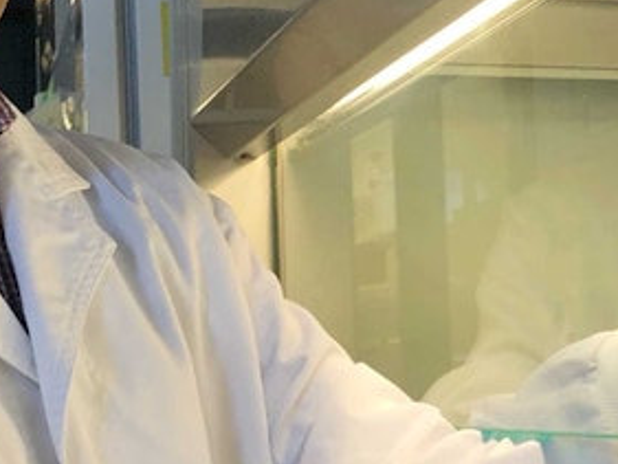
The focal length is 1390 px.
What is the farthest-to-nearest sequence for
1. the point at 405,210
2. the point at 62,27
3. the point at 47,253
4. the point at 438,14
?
the point at 62,27
the point at 405,210
the point at 47,253
the point at 438,14

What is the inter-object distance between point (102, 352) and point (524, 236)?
1.28ft

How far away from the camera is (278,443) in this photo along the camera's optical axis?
1.24m

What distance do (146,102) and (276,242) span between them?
382 mm

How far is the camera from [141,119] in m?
2.11

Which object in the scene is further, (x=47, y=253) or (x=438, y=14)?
(x=47, y=253)

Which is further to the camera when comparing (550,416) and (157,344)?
(157,344)

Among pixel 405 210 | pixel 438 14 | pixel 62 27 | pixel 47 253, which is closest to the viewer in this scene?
pixel 438 14

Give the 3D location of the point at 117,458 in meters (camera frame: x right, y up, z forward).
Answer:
(-0.15, -0.18, 1.11)

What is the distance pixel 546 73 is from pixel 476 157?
15cm

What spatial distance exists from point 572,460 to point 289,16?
0.42 metres

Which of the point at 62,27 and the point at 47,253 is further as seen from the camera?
the point at 62,27

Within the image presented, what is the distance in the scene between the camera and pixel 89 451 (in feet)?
3.60

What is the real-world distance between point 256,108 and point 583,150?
0.39 m

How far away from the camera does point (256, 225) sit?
1.86m

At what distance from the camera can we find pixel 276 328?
4.24 feet

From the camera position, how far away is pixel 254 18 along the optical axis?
130cm

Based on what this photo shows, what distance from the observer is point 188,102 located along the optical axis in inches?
68.7

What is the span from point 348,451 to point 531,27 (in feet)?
1.26

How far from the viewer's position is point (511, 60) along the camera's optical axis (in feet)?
3.93

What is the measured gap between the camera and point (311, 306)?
1.78 m

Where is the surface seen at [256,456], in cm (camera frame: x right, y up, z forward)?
(-4, -19, 122)

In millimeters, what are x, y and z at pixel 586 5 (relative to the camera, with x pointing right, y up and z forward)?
(214, 175, 1062)
